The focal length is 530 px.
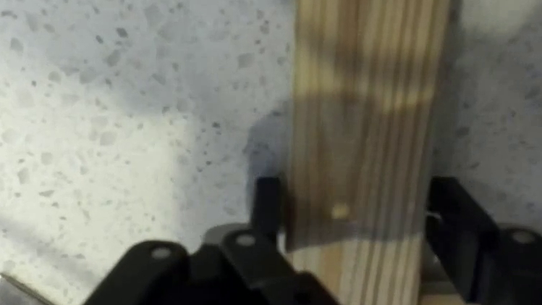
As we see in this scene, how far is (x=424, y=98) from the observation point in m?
0.155

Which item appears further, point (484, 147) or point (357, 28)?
point (484, 147)

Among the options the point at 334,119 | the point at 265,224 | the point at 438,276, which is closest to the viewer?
the point at 265,224

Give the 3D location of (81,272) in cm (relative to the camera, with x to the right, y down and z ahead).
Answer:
(-6.0, 3.8, 16.7)

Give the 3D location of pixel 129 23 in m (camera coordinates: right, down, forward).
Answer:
(-0.039, -0.036, 0.146)

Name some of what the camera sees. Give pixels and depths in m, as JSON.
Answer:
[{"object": "wooden spurtle", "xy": [365, 68], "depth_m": 0.151}]

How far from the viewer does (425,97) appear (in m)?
0.155

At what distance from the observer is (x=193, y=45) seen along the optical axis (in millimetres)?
150

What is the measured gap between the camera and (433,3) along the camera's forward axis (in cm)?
14.7

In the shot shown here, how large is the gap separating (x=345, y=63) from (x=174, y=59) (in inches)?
1.90

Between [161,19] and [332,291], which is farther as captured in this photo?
[332,291]

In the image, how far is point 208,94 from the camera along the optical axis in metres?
0.155

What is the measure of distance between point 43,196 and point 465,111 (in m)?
0.131

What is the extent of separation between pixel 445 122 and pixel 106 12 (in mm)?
105

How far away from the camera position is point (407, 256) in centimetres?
16.6

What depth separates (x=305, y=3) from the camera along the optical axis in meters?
0.146

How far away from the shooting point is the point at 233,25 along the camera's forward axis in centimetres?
14.9

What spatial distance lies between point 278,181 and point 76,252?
2.66 inches
